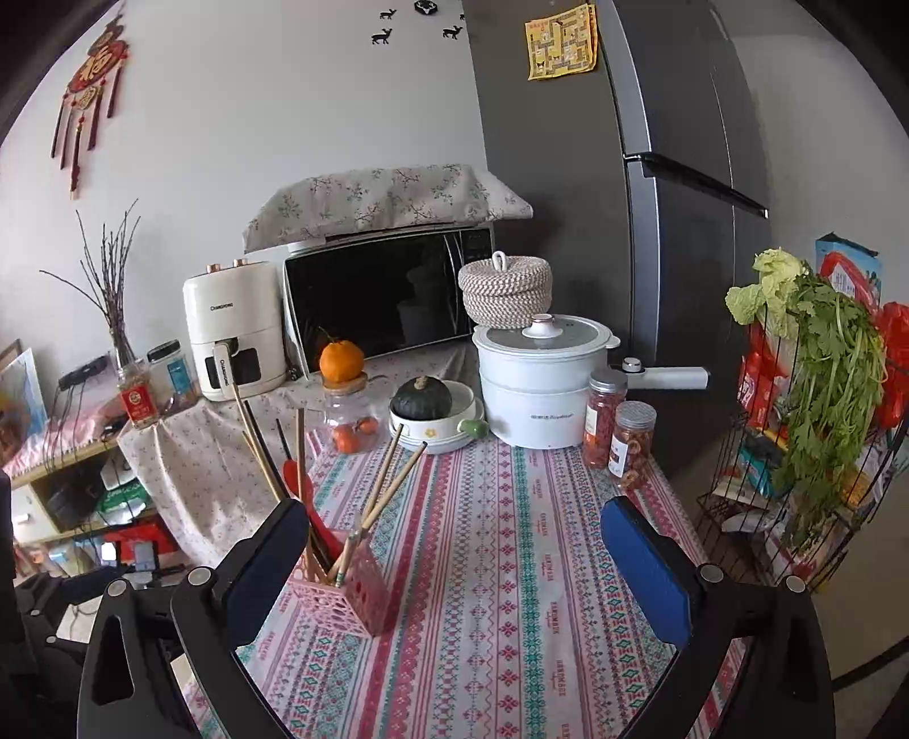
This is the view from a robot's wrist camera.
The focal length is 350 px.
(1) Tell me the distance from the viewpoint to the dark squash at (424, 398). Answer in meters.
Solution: 0.568 m
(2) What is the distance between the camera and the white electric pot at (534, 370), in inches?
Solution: 19.0 in
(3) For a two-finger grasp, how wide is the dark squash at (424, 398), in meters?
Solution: 0.098 m
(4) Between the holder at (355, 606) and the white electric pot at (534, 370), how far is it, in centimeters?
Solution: 37.2 cm
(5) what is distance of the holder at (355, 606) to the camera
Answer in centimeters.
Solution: 26.9 cm
